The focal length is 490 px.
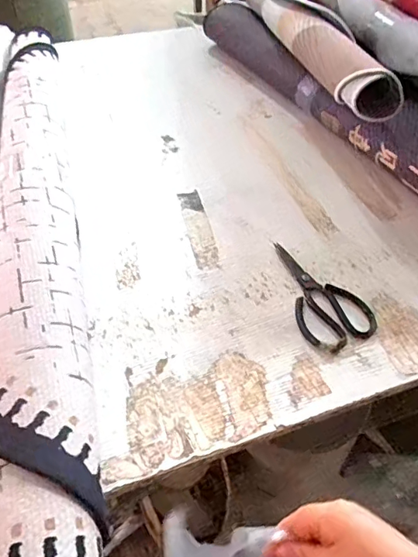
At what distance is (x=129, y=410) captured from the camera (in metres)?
0.610

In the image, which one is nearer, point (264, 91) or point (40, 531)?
point (40, 531)

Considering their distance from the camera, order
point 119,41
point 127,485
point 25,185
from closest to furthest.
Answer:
point 127,485 → point 25,185 → point 119,41

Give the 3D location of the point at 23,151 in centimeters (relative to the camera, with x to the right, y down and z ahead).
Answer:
(-29.9, -20.5, 77.5)

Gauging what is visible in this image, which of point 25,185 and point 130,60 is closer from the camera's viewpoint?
point 25,185

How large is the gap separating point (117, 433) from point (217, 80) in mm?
886

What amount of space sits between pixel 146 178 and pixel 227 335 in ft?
1.236

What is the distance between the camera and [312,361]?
25.71 inches

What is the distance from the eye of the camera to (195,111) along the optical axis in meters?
1.071

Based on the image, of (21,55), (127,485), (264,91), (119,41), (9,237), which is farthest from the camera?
(119,41)

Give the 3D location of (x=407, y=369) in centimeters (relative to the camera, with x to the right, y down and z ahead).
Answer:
(26.3, 12.1, 64.8)

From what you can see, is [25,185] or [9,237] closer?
[9,237]

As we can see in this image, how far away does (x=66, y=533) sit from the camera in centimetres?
43.9

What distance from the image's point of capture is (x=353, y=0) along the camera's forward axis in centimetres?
106.2

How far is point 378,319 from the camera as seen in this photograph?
69.6 centimetres

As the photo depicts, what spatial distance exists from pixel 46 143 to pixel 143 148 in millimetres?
213

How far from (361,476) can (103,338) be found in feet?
2.931

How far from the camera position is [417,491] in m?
1.217

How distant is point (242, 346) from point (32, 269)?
29.6 centimetres

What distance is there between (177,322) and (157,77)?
0.753 m

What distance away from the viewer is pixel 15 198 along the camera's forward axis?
0.703 meters

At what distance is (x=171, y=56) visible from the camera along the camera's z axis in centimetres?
124.6

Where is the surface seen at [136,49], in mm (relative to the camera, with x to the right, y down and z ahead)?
(-191, -603, 1252)
